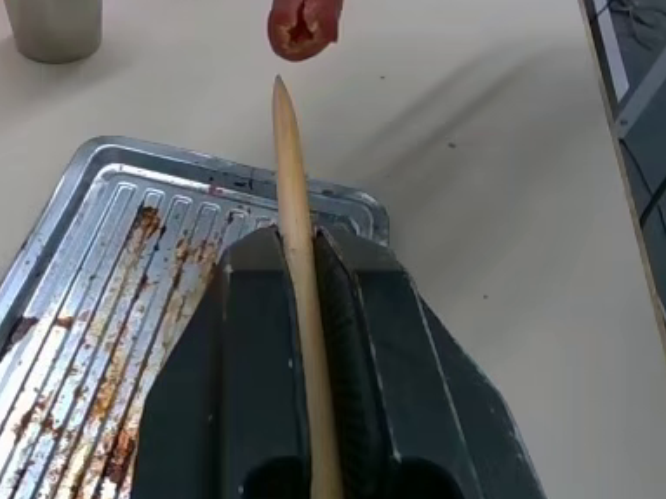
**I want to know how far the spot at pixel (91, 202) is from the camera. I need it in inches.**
11.0

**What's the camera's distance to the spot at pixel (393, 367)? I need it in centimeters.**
6.7

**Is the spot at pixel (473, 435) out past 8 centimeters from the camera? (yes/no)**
No

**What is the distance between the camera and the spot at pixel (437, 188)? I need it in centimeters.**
32.6

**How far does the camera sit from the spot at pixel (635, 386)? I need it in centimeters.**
27.8

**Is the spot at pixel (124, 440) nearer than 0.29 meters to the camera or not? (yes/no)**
Yes

